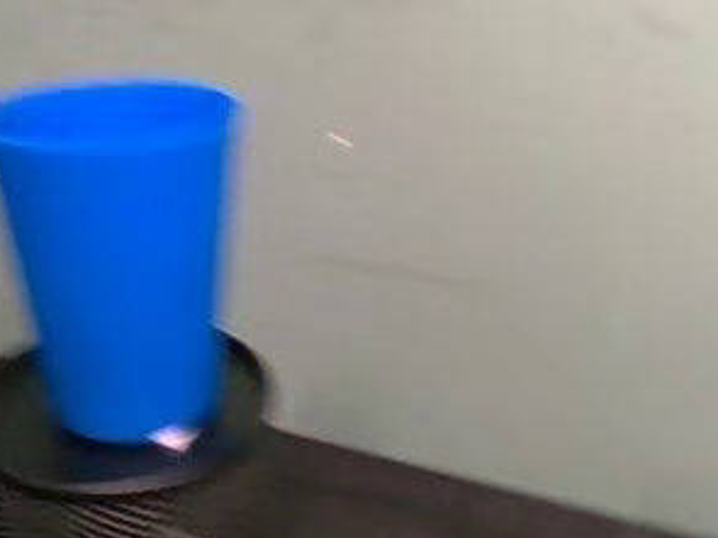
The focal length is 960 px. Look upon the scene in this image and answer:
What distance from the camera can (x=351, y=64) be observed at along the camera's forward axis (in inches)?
24.53

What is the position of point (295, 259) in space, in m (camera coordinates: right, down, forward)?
(-0.047, -0.007, 0.700)

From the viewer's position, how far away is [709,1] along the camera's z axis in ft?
1.735

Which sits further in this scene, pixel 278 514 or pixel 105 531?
pixel 278 514

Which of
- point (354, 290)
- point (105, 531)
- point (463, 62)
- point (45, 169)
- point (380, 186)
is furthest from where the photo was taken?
point (354, 290)

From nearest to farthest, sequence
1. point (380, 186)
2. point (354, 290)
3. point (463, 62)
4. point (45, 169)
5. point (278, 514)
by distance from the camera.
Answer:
point (45, 169), point (278, 514), point (463, 62), point (380, 186), point (354, 290)

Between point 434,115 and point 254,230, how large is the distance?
0.552ft

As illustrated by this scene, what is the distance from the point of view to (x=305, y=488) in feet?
1.253

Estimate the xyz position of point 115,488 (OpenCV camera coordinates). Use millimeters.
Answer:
(-58, 52, 225)

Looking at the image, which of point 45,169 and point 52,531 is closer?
point 45,169

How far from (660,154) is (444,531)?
0.999ft

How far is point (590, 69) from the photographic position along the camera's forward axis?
1.862 feet

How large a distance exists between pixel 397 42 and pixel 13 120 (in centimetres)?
39.9

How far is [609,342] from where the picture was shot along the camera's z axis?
63.4cm

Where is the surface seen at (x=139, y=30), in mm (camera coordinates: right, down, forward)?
(-156, -170, 674)

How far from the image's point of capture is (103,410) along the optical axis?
237 millimetres

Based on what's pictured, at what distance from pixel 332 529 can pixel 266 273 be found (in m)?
0.374

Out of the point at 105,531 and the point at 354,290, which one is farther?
the point at 354,290

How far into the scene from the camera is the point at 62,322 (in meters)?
0.225

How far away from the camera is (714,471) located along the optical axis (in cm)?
64.4

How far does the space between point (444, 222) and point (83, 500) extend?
1.459ft

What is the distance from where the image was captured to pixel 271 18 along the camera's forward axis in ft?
2.072

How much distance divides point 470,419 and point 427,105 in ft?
0.762
